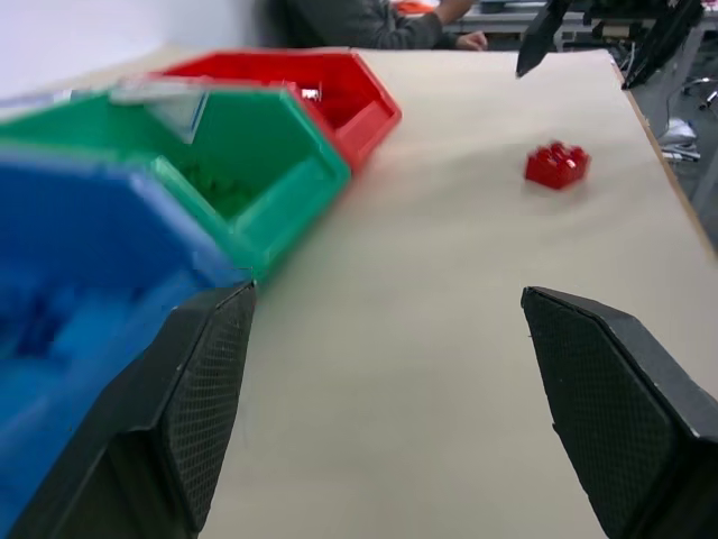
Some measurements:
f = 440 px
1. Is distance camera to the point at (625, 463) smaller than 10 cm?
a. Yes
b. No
a.
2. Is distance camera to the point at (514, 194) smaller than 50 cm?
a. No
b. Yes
b.
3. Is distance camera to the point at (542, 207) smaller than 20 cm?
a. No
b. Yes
a.
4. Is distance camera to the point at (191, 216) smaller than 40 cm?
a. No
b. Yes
b.
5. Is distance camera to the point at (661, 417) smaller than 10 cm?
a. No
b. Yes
b.
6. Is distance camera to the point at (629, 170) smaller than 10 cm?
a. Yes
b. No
b.
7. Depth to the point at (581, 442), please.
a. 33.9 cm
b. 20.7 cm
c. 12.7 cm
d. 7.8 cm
d.
